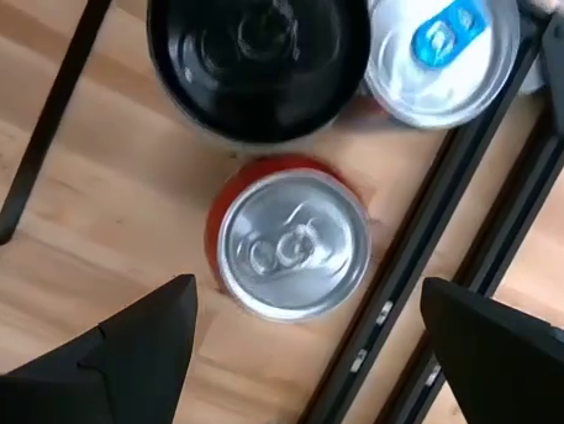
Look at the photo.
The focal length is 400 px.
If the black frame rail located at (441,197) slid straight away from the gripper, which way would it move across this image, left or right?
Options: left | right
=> right
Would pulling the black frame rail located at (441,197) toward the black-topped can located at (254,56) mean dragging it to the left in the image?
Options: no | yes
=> yes
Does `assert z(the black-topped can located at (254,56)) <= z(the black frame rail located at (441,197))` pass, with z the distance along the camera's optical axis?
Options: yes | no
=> yes
